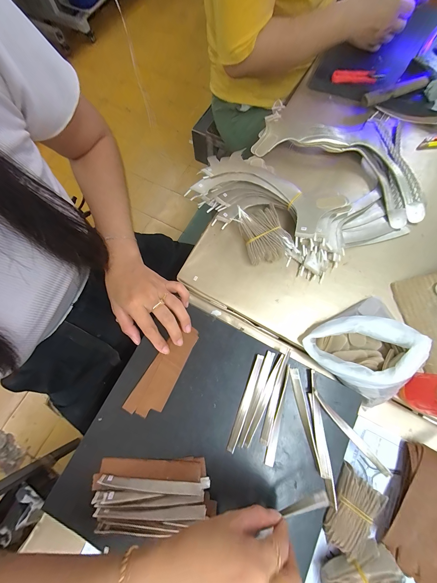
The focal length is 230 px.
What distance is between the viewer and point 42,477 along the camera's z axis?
2.405 ft

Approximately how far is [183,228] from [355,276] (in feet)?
3.407

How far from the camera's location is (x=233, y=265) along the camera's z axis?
1.226 ft

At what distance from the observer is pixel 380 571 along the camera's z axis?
0.231 meters

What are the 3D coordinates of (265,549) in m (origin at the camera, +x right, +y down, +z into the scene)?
(0.040, 0.221, 0.193)

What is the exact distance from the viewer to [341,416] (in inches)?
11.57

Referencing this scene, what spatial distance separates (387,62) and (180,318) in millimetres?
655

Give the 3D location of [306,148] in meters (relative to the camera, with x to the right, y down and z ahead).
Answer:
(0.165, -0.266, 0.422)

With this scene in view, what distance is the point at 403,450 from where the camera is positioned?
0.967 ft

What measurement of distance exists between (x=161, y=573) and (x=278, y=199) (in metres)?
0.447

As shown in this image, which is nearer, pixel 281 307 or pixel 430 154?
pixel 281 307

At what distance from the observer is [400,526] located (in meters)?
0.261

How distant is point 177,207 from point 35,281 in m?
1.140

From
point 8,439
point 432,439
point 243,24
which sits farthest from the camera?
point 8,439

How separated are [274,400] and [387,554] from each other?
0.598ft

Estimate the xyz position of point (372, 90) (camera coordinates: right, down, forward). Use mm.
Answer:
(296, -386, 435)

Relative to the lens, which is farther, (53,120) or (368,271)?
(368,271)

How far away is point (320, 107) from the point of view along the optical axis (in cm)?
47.1

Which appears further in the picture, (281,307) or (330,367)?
(281,307)

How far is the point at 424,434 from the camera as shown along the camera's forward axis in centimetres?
30.5

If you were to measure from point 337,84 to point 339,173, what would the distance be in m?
0.198

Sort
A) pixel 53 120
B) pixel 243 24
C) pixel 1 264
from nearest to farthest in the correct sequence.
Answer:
pixel 1 264 < pixel 53 120 < pixel 243 24

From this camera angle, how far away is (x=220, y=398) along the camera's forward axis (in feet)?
0.986
